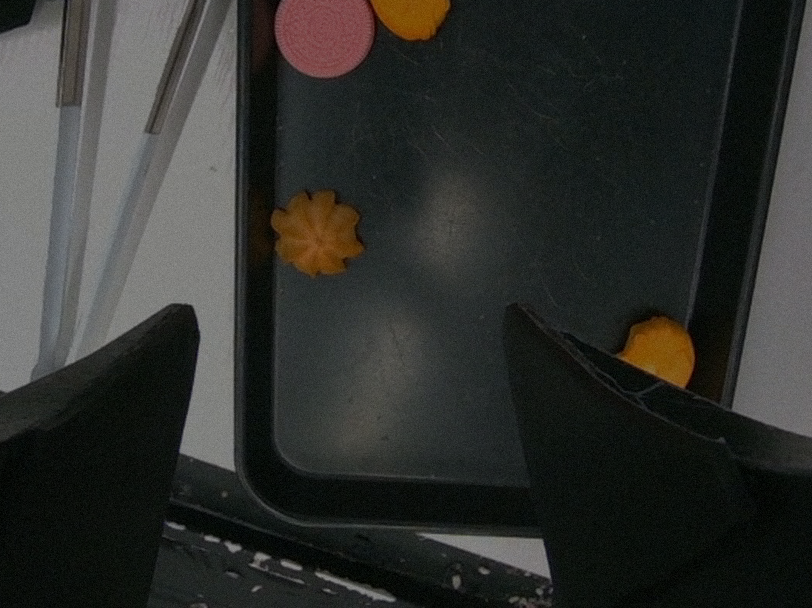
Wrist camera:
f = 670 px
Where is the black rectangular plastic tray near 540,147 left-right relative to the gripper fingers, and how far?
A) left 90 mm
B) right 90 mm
B
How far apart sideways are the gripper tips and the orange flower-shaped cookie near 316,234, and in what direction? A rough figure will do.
Left 17 mm.
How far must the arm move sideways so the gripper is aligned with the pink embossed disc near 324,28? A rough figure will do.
Left 13 mm.
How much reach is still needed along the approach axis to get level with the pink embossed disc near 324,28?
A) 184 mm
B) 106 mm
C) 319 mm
A
